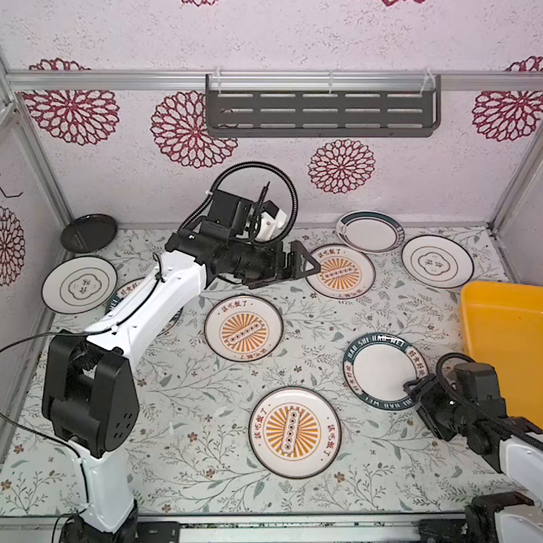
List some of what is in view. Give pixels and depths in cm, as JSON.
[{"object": "small black dish", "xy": [90, 233], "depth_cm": 121.6}]
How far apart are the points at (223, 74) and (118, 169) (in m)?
0.382
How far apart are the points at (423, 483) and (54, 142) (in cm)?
108.5
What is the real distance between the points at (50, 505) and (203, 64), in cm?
89.5
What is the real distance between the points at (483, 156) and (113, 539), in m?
1.129
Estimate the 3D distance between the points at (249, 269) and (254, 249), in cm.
3.3
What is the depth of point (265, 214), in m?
0.789
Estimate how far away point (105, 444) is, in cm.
49.5
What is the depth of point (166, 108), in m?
1.021
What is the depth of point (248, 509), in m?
0.793
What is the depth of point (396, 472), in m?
0.836
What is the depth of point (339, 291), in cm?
110.1
